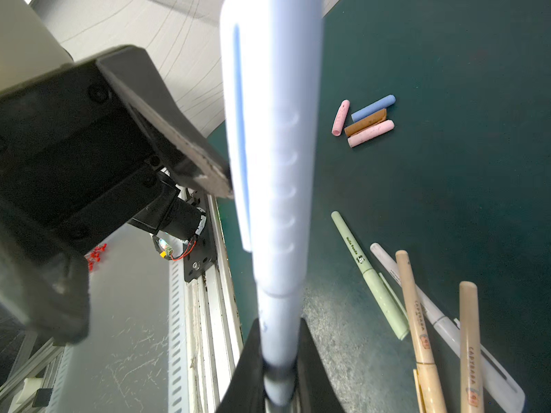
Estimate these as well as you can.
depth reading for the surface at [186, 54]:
55.2 centimetres
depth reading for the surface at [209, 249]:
39.9 centimetres
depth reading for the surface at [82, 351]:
52.3 centimetres
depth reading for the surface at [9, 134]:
9.2 centimetres
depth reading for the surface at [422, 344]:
17.6 centimetres
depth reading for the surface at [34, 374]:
60.8 centimetres
